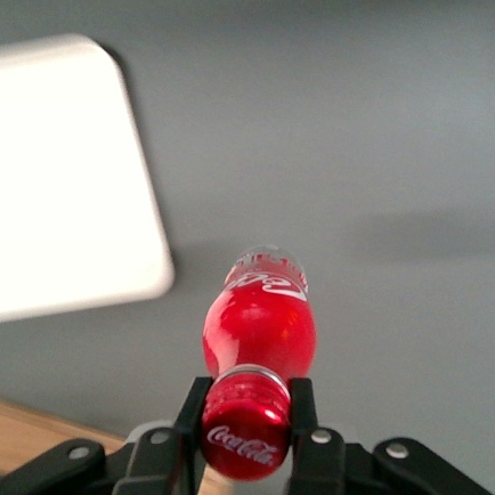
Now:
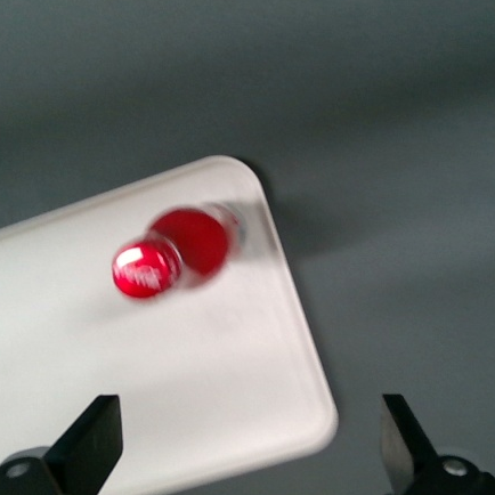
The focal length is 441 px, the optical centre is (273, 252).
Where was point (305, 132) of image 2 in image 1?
[166, 38]
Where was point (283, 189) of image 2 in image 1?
[145, 86]
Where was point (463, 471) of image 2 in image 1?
on the gripper
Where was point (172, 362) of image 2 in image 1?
[48, 221]
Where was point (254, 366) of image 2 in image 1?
[115, 233]
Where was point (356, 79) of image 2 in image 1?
out of view
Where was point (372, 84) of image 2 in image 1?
[227, 2]
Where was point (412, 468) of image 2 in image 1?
on the gripper
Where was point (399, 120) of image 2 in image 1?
[248, 39]
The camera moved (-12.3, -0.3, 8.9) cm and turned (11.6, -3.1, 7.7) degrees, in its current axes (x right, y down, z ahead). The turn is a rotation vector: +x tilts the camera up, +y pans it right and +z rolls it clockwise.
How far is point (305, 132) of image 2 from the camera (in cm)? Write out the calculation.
Same point in image 1: (166, 38)
Lens distortion: small
Without the rotation = (166, 38) rotated by (-11.6, 3.1, -7.7) degrees = (178, 154)
Disparity in x = 178 - 305 = -127 px
Pixels from centre = 178 - 273 = -95 px
Depth = (focal length * move right - pixels from centre * move ahead) / disparity = (441 * (-12.3) - (-95) * 8.9) / (-127) = (-5424.3 - (-845.5)) / (-127) = -4578.8 / (-127) = 36.1 cm
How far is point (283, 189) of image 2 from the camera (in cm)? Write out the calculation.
Same point in image 1: (145, 86)
Lens distortion: small
Without the rotation = (145, 86) rotated by (-11.6, 3.1, -7.7) degrees = (162, 199)
Disparity in x = 162 - 283 = -121 px
Pixels from centre = 162 - 273 = -111 px
Depth = (focal length * move right - pixels from centre * move ahead) / disparity = (441 * (-12.3) - (-111) * 8.9) / (-121) = (-5424.3 - (-987.9)) / (-121) = -4436.4 / (-121) = 36.7 cm
